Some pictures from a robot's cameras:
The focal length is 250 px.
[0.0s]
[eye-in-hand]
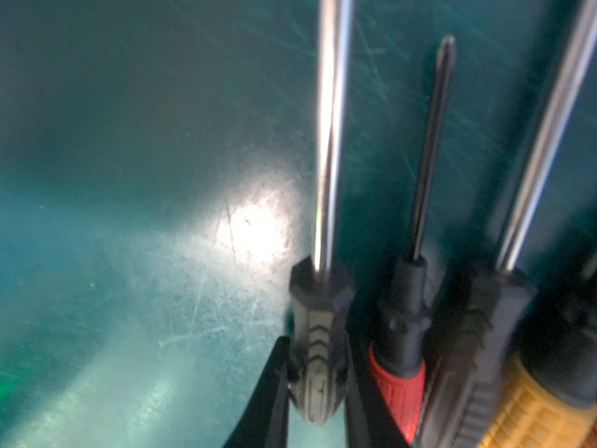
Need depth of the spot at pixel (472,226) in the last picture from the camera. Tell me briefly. Maybe 0.068 m.
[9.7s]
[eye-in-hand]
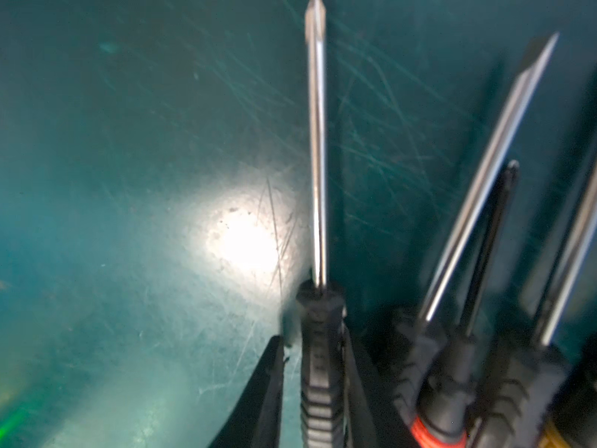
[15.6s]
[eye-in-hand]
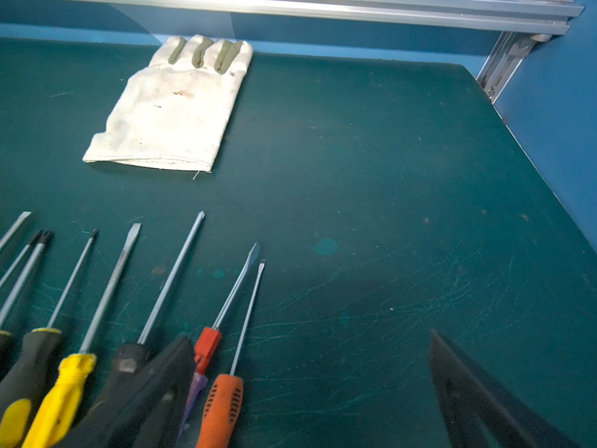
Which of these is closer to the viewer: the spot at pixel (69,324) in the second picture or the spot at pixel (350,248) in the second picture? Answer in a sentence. The spot at pixel (350,248) in the second picture is in front.
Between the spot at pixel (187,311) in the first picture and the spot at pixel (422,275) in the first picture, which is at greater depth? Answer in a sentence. The spot at pixel (187,311) in the first picture is the more distant one.
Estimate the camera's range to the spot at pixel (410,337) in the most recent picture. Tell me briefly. Estimated at 0.179 m.
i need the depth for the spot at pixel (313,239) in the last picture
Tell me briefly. It's 0.219 m away.
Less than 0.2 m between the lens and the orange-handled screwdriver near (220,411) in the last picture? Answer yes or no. yes
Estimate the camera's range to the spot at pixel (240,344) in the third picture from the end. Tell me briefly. It's roughly 0.106 m from the lens.
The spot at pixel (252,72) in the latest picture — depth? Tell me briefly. About 0.366 m from the camera.
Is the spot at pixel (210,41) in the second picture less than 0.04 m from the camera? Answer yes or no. no
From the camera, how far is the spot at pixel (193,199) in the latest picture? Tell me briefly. Looks like 0.237 m.
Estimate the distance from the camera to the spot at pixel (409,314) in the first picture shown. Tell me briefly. Roughly 0.067 m from the viewpoint.
